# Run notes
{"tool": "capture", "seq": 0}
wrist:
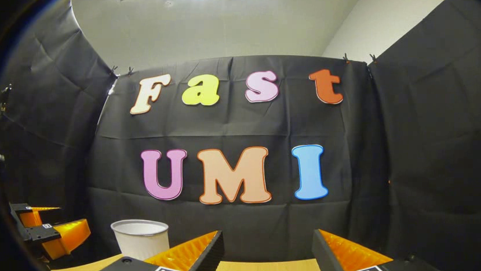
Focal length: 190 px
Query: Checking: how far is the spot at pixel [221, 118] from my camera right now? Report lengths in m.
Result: In this image, the depth of the spot at pixel [221, 118] is roughly 1.42m.
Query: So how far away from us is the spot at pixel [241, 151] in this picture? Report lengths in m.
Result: The camera is separated from the spot at pixel [241, 151] by 1.28m.
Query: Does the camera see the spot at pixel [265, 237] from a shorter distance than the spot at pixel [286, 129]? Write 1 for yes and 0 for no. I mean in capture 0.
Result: 1
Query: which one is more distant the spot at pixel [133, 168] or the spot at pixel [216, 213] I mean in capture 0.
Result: Between the spot at pixel [133, 168] and the spot at pixel [216, 213], the greater distance from the camera belongs to the spot at pixel [133, 168].
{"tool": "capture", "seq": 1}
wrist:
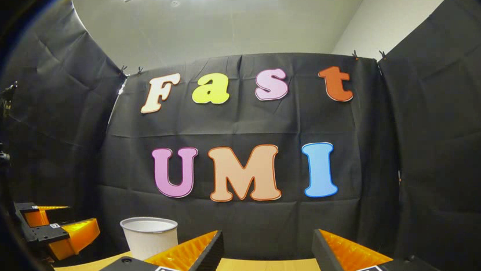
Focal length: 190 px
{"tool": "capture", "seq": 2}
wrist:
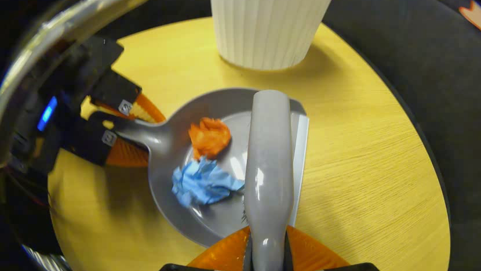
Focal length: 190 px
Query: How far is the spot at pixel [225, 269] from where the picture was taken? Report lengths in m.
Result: The distance from the camera to the spot at pixel [225, 269] is 0.07m.
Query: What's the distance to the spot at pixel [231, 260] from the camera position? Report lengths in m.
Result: Along the camera's viewing axis, the spot at pixel [231, 260] is 0.08m out.
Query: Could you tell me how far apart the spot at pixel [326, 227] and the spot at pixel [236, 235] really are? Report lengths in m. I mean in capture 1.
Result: The estimated distance from the spot at pixel [236, 235] to the spot at pixel [326, 227] is 0.59m.
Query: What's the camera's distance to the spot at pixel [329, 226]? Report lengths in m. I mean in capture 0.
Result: The spot at pixel [329, 226] sits 0.99m from the camera.
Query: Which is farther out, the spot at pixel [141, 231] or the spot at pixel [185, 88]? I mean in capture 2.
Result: For the spot at pixel [141, 231] versus the spot at pixel [185, 88], the deeper object is the spot at pixel [185, 88].
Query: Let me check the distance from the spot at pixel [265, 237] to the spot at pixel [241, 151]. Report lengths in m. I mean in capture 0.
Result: Measured point to point, the spot at pixel [265, 237] and the spot at pixel [241, 151] are 0.67m apart.
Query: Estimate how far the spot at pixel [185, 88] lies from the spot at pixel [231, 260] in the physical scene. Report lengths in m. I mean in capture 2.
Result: A string stretched from the spot at pixel [231, 260] to the spot at pixel [185, 88] would measure 0.35m.
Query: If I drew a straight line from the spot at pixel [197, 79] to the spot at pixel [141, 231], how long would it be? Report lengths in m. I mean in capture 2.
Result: The spot at pixel [197, 79] and the spot at pixel [141, 231] sit about 0.33m from each other.
